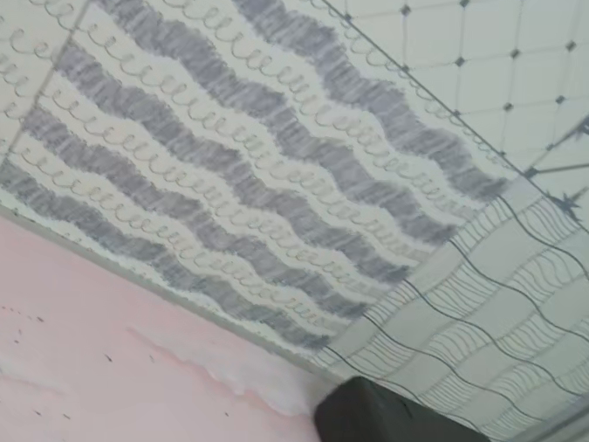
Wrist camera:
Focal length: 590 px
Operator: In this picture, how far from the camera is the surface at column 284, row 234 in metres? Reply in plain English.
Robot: The camera sees the surface at column 284, row 234 at a depth of 0.601 meters.
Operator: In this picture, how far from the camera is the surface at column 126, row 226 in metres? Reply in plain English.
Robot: The camera sees the surface at column 126, row 226 at a depth of 0.545 meters.
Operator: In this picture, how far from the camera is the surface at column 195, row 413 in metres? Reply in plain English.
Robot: The camera sees the surface at column 195, row 413 at a depth of 0.475 meters.
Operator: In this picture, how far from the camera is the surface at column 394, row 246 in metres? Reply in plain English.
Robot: The camera sees the surface at column 394, row 246 at a depth of 0.650 meters.
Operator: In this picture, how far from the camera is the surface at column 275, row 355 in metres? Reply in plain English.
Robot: The camera sees the surface at column 275, row 355 at a depth of 0.634 meters.
